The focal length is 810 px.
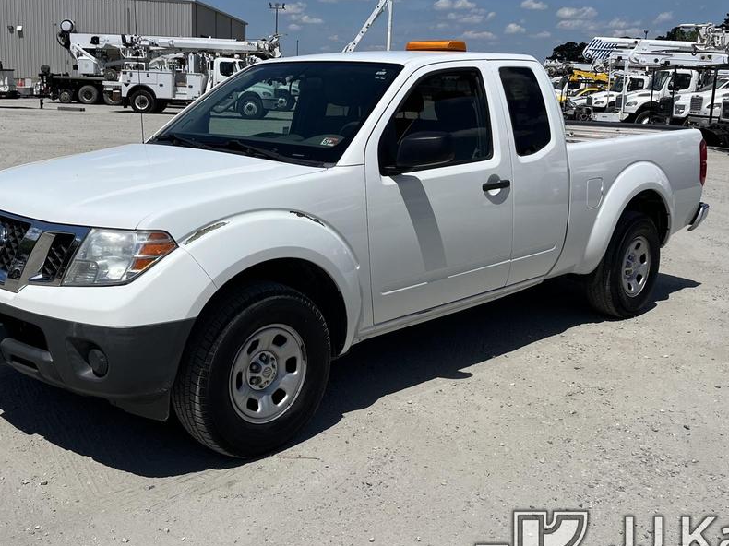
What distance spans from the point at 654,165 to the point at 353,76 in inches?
109

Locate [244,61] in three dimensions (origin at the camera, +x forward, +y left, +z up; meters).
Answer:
(33.99, 5.13, 9.02)

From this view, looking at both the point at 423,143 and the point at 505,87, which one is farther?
the point at 505,87

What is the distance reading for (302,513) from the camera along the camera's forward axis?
3433 millimetres

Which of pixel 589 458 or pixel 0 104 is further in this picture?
pixel 0 104

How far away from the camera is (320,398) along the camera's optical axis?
4.01 m

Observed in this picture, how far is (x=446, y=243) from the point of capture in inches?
175

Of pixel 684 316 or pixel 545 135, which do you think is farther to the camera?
pixel 684 316

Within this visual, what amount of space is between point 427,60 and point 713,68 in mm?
18614

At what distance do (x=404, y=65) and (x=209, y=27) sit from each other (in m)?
57.6

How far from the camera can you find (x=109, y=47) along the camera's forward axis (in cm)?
3629

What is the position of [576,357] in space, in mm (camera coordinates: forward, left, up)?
(5367, -1365, -540)

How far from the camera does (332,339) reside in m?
4.12

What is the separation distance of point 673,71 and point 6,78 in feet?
90.7

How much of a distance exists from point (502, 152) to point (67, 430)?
2816mm

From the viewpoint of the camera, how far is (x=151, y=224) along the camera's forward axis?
10.7 ft

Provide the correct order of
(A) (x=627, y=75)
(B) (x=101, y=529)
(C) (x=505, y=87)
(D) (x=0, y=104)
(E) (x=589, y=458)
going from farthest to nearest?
(D) (x=0, y=104) → (A) (x=627, y=75) → (C) (x=505, y=87) → (E) (x=589, y=458) → (B) (x=101, y=529)

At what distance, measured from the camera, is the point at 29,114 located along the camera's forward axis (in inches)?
1090

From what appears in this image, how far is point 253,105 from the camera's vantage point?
474 centimetres

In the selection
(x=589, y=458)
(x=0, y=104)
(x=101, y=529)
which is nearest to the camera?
(x=101, y=529)

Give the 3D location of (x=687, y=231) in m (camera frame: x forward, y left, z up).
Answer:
(9.77, -3.81, 0.49)

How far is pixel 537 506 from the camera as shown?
354 cm

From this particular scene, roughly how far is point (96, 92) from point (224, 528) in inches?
1483
